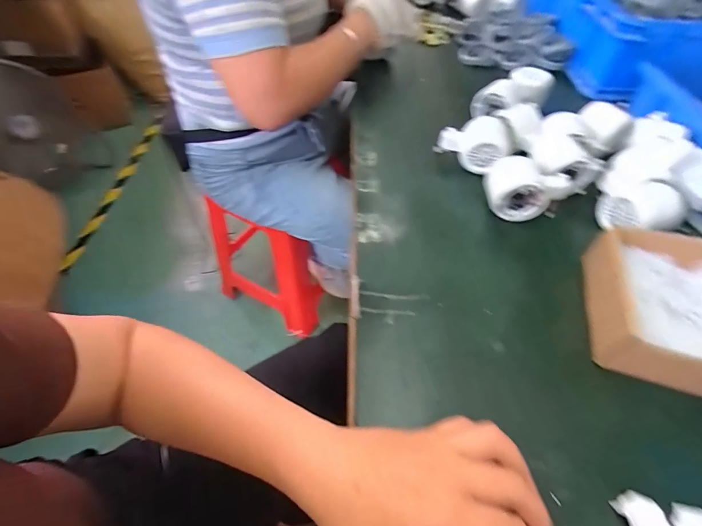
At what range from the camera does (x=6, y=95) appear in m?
1.220

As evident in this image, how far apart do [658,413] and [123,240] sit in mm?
1646

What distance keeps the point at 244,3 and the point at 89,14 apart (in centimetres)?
156.2

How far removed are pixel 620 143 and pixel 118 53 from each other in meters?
1.976

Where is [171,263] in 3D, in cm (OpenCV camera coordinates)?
(-73.4, 0.4, 146.7)

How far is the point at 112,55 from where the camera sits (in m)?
1.613

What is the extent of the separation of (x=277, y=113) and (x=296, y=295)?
0.581 m

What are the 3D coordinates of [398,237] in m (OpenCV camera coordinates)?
(0.052, -0.028, 0.393)

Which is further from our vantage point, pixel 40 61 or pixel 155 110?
pixel 155 110

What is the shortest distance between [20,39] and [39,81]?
1.149 feet

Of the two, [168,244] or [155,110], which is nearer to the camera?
[168,244]

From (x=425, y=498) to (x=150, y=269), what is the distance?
59.63 inches

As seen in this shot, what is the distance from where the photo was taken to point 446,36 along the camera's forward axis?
0.755 metres

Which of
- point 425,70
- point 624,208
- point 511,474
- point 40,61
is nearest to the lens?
point 511,474

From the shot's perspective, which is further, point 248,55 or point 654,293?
point 248,55

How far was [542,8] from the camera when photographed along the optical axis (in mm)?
754

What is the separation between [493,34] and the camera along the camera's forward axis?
0.710 meters

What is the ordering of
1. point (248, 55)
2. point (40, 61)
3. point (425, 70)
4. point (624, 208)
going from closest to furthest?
point (624, 208) → point (248, 55) → point (425, 70) → point (40, 61)

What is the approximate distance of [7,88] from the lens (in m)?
1.214

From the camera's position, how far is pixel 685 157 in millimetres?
415

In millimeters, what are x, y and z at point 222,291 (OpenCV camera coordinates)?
(-439, 97, 1226)

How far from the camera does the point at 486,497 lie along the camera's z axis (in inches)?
8.08

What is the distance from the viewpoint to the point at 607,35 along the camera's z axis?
572 millimetres
